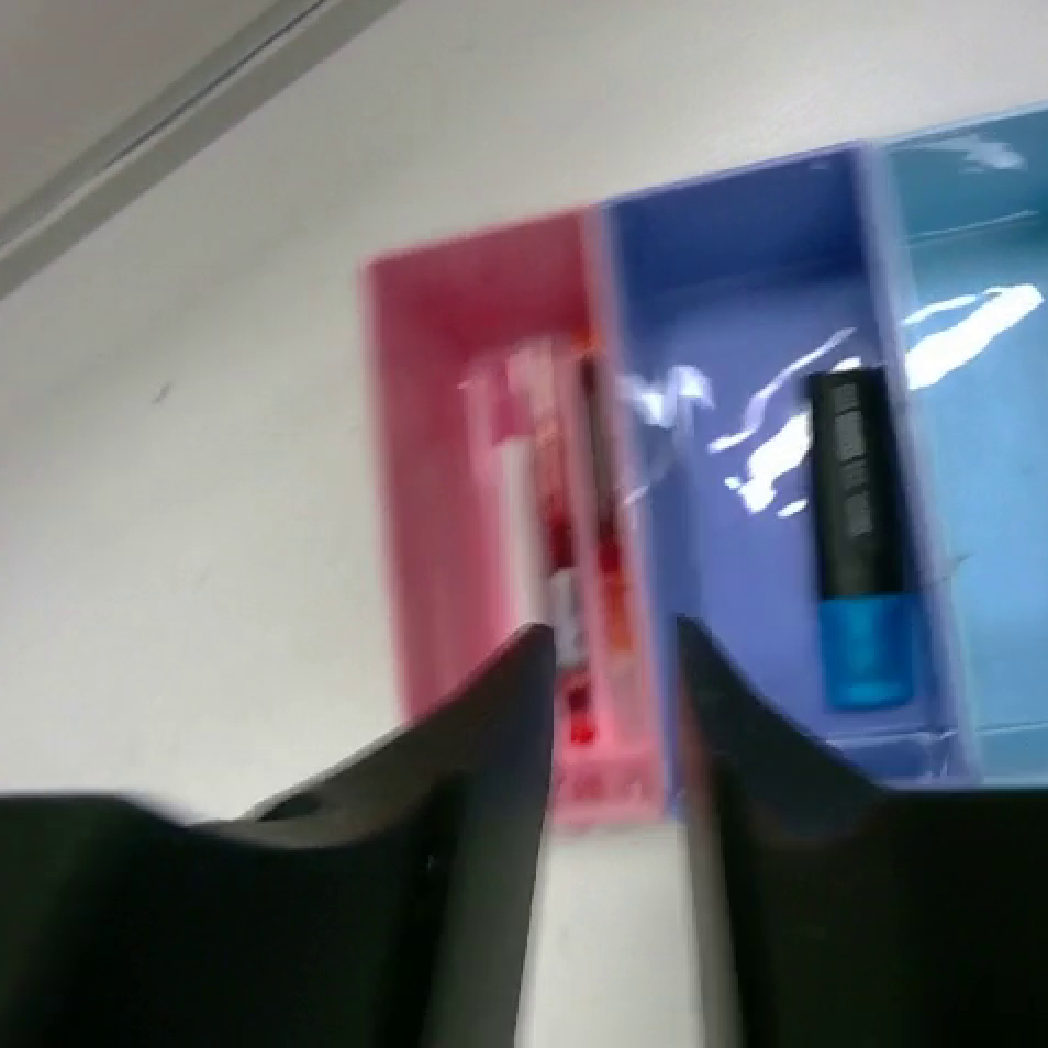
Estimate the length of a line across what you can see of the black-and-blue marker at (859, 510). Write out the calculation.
True size ≈ 10.6 cm
Edge pixels: (850, 368), (874, 710)
Size in pixels = √((874 − 850)² + (710 − 368)²) = 343 px
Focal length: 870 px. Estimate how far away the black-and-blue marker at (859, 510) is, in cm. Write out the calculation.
Depth = focal length × true size ÷ size in pixels = 870 × 10.6 ÷ 343 = 26.9 cm
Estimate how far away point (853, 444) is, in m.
0.26
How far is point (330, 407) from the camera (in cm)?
33.6
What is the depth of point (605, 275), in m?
0.24
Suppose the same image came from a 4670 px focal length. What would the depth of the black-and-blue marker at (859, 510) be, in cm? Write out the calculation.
Depth = focal length × true size ÷ size in pixels = 4670 × 10.6 ÷ 343 = 144.3 cm
